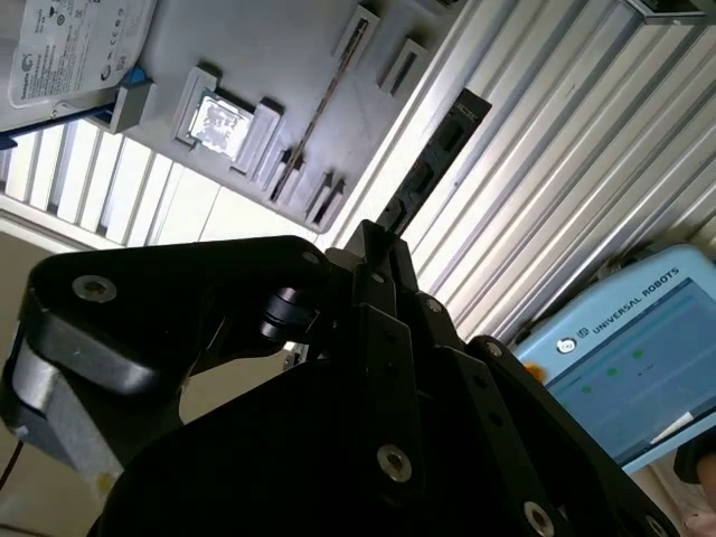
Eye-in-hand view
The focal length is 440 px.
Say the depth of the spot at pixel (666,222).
about 36.1 centimeters
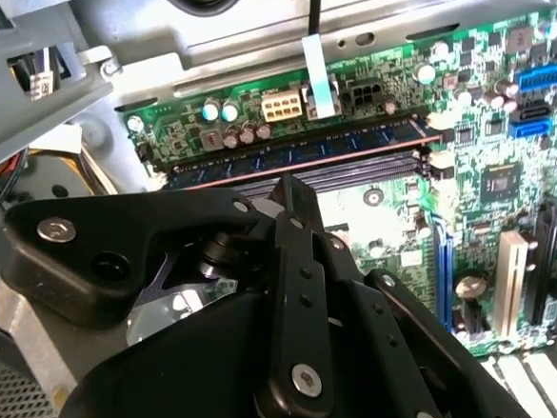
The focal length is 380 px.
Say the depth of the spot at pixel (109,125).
about 21.2 centimeters
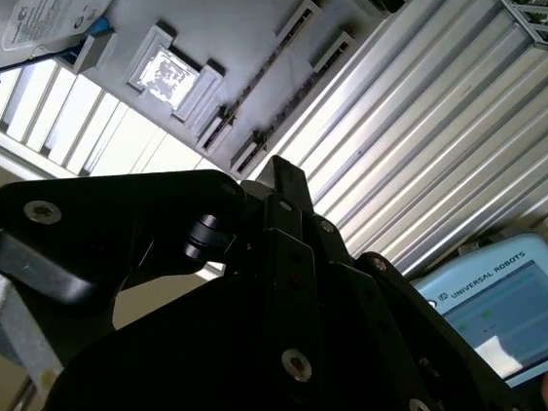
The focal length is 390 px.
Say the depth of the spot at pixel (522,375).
about 46.3 centimeters
